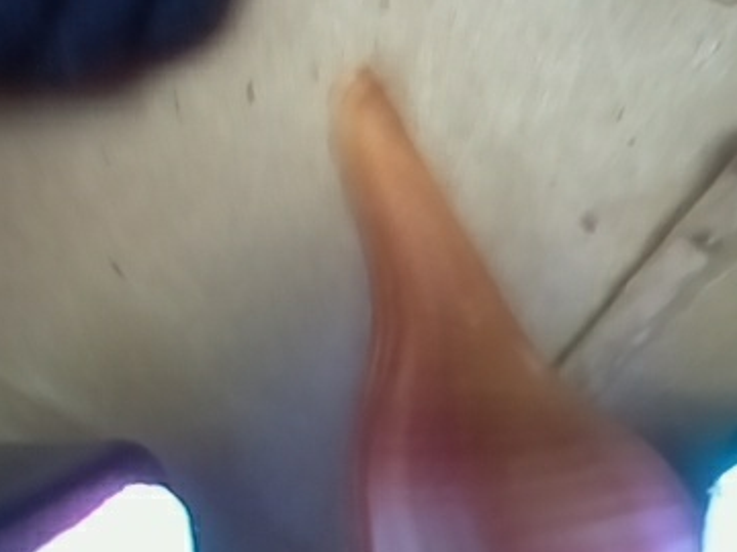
> How far does the spot at pixel (635, 274) lie from the point of view of this shot? Report lengths in inches. Leave out the unit.
3.4
> What's the range from the camera to the spot at pixel (672, 232)? Report lengths in inches. Leave out the unit.
3.3
> Does the spot at pixel (224, 74) lie beyond 2.1 inches of the camera? (yes/no)
Yes
> distance from camera to the spot at pixel (322, 201)? Report lengths in inches. Leave out the unit.
3.6
> how far the spot at pixel (322, 201) from the spot at pixel (246, 493)
Report lengths in inches. Leave out the unit.
1.7
> What's the range from the camera to the spot at pixel (103, 262)? Report lengths in inches. Leave out the unit.
3.8
